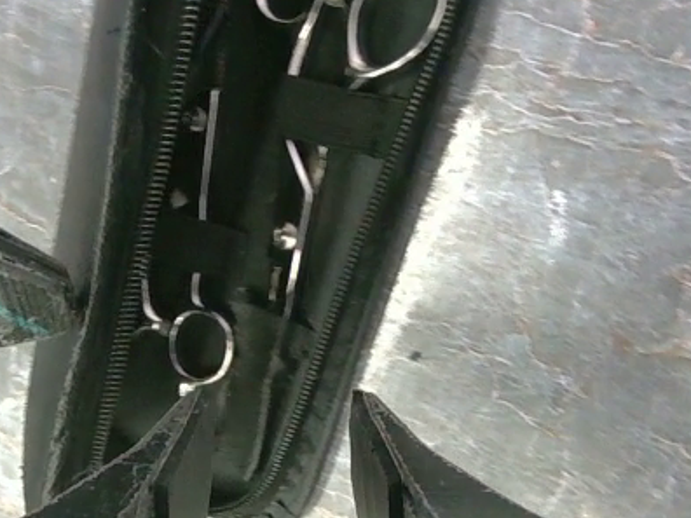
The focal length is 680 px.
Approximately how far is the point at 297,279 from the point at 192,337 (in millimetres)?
42

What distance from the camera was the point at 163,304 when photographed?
0.706 feet

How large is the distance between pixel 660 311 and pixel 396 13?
9.6 cm

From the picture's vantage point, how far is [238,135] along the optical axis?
201 mm

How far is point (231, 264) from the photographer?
0.669 feet

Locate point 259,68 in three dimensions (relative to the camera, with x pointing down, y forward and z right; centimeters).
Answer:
(-5.4, 19.6, -2.5)

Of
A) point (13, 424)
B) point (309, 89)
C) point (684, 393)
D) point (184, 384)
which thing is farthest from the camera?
point (13, 424)

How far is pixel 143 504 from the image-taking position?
0.08 meters

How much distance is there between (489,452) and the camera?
0.600ft

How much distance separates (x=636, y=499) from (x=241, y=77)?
0.504 ft

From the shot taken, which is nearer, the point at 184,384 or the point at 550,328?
the point at 550,328

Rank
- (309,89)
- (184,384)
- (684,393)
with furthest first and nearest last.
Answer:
(184,384)
(309,89)
(684,393)

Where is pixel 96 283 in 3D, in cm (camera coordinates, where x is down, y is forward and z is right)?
(0.6, 15.4, -5.7)

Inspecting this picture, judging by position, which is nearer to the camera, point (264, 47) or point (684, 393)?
point (684, 393)

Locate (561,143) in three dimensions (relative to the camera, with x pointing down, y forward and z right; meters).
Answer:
(-0.027, 0.170, 0.051)

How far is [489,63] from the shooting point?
0.18m

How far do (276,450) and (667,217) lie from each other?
0.402ft

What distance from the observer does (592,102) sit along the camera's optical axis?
16.7 cm

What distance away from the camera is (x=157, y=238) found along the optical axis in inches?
8.34

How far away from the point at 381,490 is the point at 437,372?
0.299 feet

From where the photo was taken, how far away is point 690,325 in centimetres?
16.2

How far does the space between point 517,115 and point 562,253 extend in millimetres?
36

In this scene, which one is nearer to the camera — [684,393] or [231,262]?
[684,393]
